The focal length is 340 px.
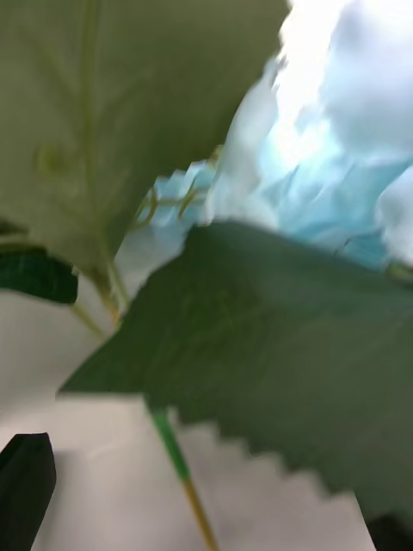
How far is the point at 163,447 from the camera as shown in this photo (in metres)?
0.13

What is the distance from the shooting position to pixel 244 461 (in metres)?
0.13

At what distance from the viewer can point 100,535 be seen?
0.367ft

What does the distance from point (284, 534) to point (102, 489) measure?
0.07 meters

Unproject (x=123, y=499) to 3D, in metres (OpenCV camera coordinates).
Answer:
(-0.028, 0.078, 0.117)

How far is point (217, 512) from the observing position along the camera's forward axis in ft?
0.40

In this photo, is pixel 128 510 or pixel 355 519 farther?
pixel 355 519

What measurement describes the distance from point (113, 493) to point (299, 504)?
73 mm

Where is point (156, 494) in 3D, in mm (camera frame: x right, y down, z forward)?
(-17, 79, 120)

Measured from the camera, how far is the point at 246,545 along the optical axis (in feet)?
0.40

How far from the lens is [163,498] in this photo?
12.0 cm

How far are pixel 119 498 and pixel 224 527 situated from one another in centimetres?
4.0

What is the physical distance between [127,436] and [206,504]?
0.126ft

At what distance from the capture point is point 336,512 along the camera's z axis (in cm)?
13.5

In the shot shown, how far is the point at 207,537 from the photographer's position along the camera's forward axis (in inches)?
4.70

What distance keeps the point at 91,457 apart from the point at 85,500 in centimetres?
1.3

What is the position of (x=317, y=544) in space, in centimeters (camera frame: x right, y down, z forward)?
(4.4, 10.4, 12.8)

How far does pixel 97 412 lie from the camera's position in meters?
0.12

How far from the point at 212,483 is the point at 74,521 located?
49 mm
